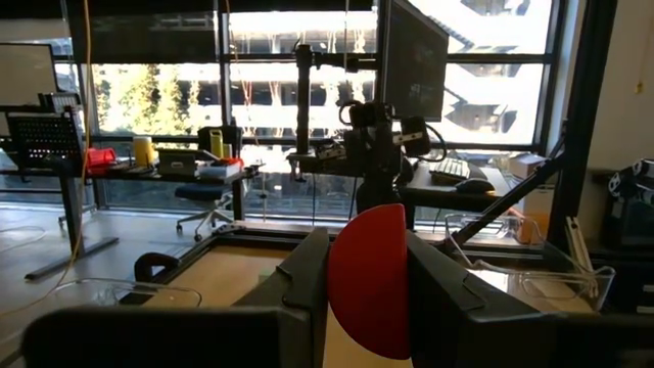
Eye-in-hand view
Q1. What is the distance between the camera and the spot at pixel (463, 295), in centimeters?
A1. 6.3 cm

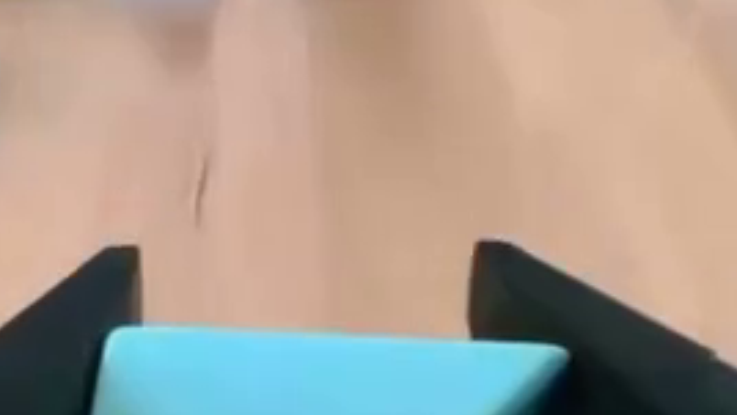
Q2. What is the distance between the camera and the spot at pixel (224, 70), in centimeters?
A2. 42.6 cm

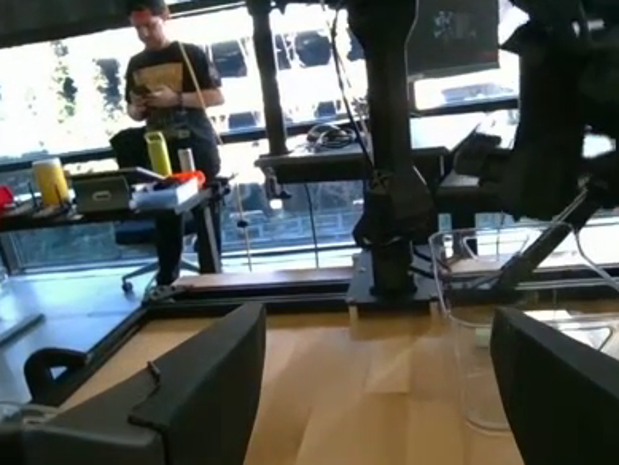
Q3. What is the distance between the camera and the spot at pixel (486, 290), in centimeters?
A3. 67.8 cm

